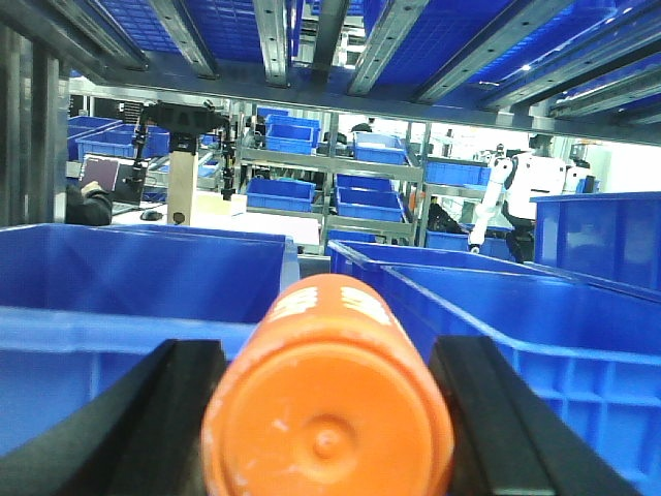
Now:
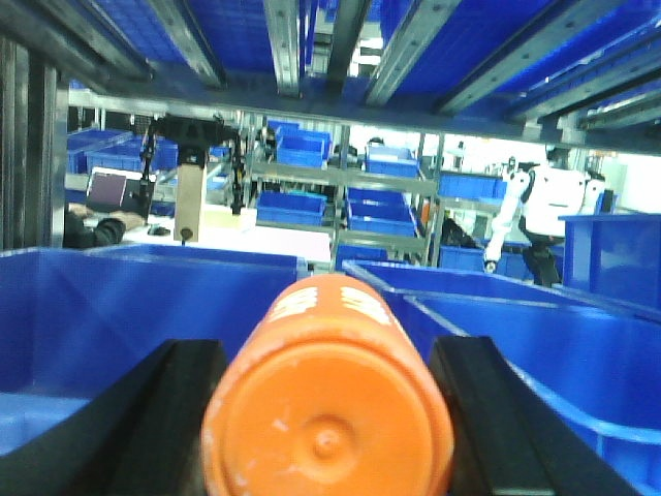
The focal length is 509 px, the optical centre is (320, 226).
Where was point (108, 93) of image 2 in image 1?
[106, 82]
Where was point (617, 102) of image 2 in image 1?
[582, 92]
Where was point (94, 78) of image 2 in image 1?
[93, 67]
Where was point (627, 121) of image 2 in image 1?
[590, 109]
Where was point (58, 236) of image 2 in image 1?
[60, 216]
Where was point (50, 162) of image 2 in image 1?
[52, 149]
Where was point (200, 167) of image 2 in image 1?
[192, 154]
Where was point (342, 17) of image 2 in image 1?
[325, 13]
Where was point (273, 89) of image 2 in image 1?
[262, 78]
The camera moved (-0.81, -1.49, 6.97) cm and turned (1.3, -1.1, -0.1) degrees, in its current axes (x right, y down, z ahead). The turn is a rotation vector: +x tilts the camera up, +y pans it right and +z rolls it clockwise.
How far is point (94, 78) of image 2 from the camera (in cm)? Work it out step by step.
Same point in image 1: (93, 67)
Lens distortion: small
Corrected for the turn = (93, 67) rotated by (-1.3, 1.1, 0.1) degrees = (106, 80)
Parallax in x = 106 - 94 = 12 px
Pixels from centre = 106 - 320 = -214 px
Depth = (focal length * move right - pixels from centre * move ahead) / parallax = (509 * (-0.81) - (-214) * 6.97) / 12 = (-412.29 - (-1491.58)) / 12 = 1079.29 / 12 = 89.9 cm
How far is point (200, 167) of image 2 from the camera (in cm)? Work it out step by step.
Same point in image 1: (192, 154)
Lens distortion: small
Corrected for the turn = (192, 154) rotated by (-1.3, 1.1, 0.1) degrees = (203, 166)
Parallax in x = 203 - 200 = 3 px, too small to triangulate
Estimated depth: about 174.0 cm
